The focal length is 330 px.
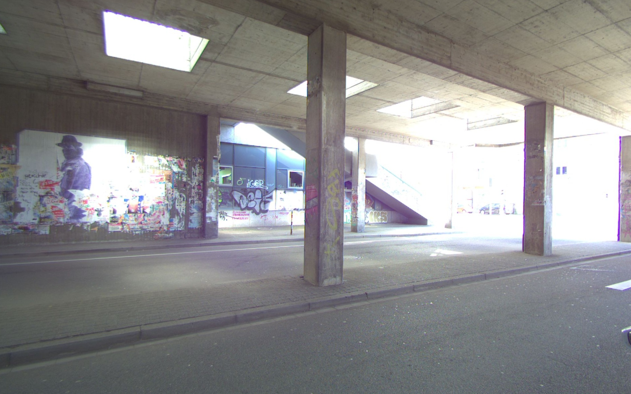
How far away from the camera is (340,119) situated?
554 centimetres

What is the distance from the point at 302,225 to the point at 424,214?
17091mm

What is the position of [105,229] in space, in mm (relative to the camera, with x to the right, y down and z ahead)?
(-6881, 1009, 10823)

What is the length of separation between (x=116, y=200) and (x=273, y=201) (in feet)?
26.0

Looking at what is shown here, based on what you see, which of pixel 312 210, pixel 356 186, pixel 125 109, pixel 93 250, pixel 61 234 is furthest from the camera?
pixel 356 186

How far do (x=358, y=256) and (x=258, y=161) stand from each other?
398 inches

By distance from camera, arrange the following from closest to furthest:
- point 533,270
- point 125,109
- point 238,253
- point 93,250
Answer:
1. point 533,270
2. point 238,253
3. point 93,250
4. point 125,109

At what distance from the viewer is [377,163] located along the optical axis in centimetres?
2134

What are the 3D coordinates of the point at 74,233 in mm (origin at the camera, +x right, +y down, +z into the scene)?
(-7584, 1113, 10413)

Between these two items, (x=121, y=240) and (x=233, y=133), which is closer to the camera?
(x=121, y=240)

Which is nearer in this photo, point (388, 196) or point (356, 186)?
point (356, 186)

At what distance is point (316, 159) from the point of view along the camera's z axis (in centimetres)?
524

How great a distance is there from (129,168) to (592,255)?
1446 cm

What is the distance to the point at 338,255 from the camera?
870 cm

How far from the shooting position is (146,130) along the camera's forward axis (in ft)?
37.5

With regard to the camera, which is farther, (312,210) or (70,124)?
(70,124)

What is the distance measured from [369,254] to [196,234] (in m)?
6.82

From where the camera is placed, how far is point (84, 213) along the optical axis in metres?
10.5

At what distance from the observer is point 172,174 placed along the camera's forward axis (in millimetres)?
11875

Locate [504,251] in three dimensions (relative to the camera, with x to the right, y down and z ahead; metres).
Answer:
(5.15, 1.42, 8.89)

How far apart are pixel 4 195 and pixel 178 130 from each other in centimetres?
520

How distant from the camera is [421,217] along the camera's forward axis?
2130 centimetres

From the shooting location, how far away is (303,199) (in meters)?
5.51
